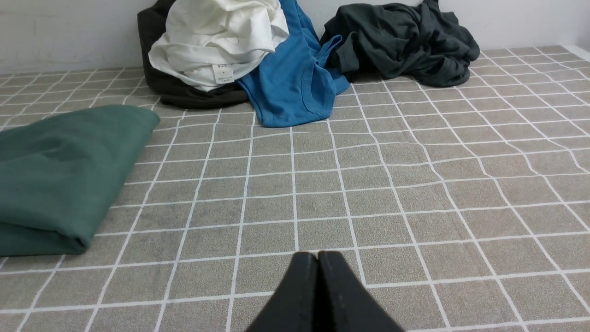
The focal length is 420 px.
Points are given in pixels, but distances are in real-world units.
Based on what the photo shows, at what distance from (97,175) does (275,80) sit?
31.8 centimetres

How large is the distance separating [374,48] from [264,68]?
17.8 centimetres

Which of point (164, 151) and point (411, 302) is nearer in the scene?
point (411, 302)

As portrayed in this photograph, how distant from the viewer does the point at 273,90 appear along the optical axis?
2.032 ft

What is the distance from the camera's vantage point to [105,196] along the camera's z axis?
15.56 inches

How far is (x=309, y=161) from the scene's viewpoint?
475mm

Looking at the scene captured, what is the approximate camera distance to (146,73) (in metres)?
0.663

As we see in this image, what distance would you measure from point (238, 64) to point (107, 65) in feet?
1.014

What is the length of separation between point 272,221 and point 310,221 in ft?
0.118

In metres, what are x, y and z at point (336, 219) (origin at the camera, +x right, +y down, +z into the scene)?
(0.038, 0.045, 0.388)

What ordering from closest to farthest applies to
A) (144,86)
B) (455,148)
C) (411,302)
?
1. (411,302)
2. (455,148)
3. (144,86)

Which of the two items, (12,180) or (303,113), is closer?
(12,180)

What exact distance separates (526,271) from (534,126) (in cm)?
26.7

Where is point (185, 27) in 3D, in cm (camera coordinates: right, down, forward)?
(-16.9, -22.1, 64.7)

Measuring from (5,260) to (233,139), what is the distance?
0.863 feet

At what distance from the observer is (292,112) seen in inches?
22.75

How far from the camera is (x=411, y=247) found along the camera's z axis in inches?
13.92

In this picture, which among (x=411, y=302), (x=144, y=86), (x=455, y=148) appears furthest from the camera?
(x=144, y=86)

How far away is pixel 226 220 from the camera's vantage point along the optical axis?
15.43 inches

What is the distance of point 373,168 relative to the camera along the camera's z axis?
45.8 centimetres

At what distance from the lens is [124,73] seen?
0.759m

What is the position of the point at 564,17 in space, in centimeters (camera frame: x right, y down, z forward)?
(49.1, -28.1, 76.1)

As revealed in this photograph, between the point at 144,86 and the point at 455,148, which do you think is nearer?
the point at 455,148
